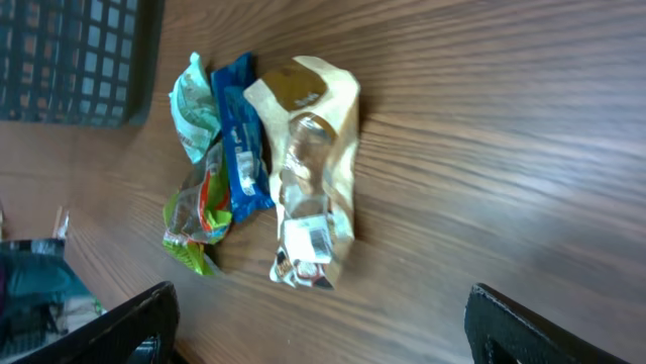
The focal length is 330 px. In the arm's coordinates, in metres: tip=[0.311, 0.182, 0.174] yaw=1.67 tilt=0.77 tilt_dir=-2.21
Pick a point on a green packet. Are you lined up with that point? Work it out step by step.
Green packet: pixel (198, 215)
Going straight down, the gripper lands at: (464, 239)
Offset right in the image ≈ -0.268 m
Offset up in the image ≈ 0.009 m
Image right, in the arm's axes = (cos(yaw), sin(yaw)) = (cos(1.67), sin(1.67)) = (-0.099, 0.995)
Image up, in the arm's axes = (-sin(yaw), cos(yaw)) = (-0.995, -0.099)
Move = offset right × image right + offset up × image up = -0.268 × (-0.099, 0.995) + 0.009 × (-0.995, -0.099) = (0.018, -0.268) m
Goal = tip + move = (0.311, 0.182) + (0.018, -0.268) = (0.329, -0.086) m
Distance to move = √(0.018² + (-0.268)²) = 0.269 m
Lined up (within 0.02 m)? 0.269 ≥ 0.02, so no
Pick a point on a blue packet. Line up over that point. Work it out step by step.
Blue packet: pixel (232, 79)
Going straight down, the gripper lands at: (464, 239)
Offset right in the image ≈ -0.239 m
Offset up in the image ≈ 0.163 m
Image right, in the arm's axes = (cos(yaw), sin(yaw)) = (cos(1.67), sin(1.67)) = (-0.099, 0.995)
Image up, in the arm's axes = (-sin(yaw), cos(yaw)) = (-0.995, -0.099)
Move = offset right × image right + offset up × image up = -0.239 × (-0.099, 0.995) + 0.163 × (-0.995, -0.099) = (-0.139, -0.254) m
Goal = tip + move = (0.311, 0.182) + (-0.139, -0.254) = (0.172, -0.072) m
Distance to move = √((-0.139)² + (-0.254)²) = 0.290 m
Lined up to begin with (within 0.02 m)? 0.290 ≥ 0.02, so no
